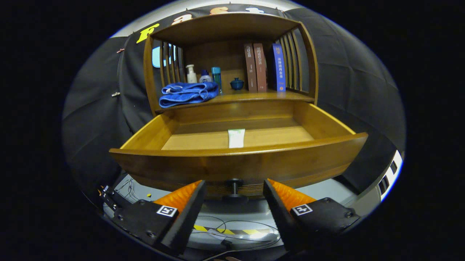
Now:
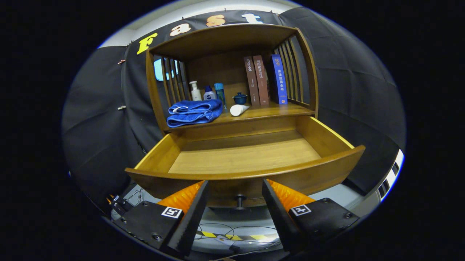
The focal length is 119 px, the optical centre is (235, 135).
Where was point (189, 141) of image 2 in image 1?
[181, 125]
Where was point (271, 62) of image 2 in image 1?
[271, 51]
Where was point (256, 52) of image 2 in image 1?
[257, 41]
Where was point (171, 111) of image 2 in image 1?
[164, 91]
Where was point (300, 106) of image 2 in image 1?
[299, 93]
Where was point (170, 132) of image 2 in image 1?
[162, 113]
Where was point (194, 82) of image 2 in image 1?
[190, 66]
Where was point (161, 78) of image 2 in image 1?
[158, 64]
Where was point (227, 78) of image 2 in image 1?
[225, 65]
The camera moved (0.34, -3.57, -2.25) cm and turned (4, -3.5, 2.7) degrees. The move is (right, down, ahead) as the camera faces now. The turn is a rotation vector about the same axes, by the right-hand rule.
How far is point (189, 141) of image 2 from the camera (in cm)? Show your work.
Match in image 1: (181, 125)
Lens distortion: small
With the camera's turn undone = (181, 125) rotated by (-4, 3.5, -2.7) degrees = (189, 136)
Disparity in y = 136 − 141 = -5 px, too small to triangulate
Estimated depth ≈ 48.7 cm
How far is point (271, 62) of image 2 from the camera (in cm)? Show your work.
Match in image 1: (271, 51)
Lens distortion: too large to triangulate
Estimated depth ≈ 40.5 cm
